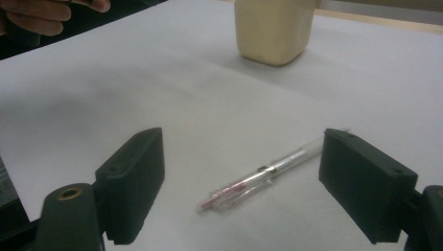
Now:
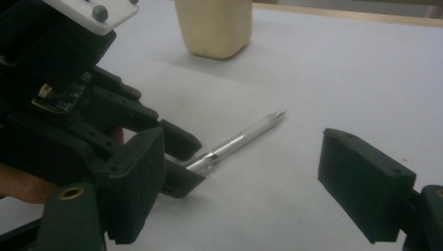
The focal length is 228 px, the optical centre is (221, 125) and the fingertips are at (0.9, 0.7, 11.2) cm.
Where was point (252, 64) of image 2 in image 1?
[308, 73]
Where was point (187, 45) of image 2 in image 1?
[240, 48]
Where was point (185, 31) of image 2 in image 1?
[240, 34]
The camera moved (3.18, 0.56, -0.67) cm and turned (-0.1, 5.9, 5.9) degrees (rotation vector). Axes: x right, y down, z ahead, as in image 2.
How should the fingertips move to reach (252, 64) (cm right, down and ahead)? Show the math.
Same point in image 1: (308, 73)
Lens distortion: small
Without the rotation = (308, 73) rotated by (0.1, -5.9, -5.9) degrees = (277, 67)
Parallax in x = 277 - 252 = 25 px
Pixels from centre = 277 - 221 = 56 px
Depth = (focal length * move right - pixels from centre * move ahead) / parallax = (228 * 3.18 - 56 * (-0.67)) / 25 = (725.04 - (-37.52)) / 25 = 762.56 / 25 = 30.5 cm
Right of the camera = (x - centre x) * depth / focal length = (252 - 221) * 30.5 / 228 = 4.1 cm
Down from the camera = (y - centre y) * depth / focal length = (64 - 125) * 30.5 / 228 = -8.2 cm
From the fingertips = (right, down, depth) - fingertips = (4.1, -8.2, 30.5) - (0.9, 0.7, 11.2) = (3.2, -8.9, 19.3) cm
Between the fingers? no
